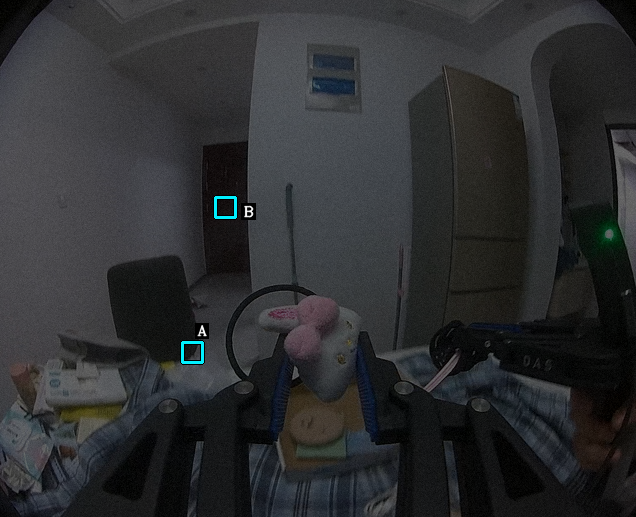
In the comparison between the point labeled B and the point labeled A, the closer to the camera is the point labeled A.
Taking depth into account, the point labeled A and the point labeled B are 318 cm apart.
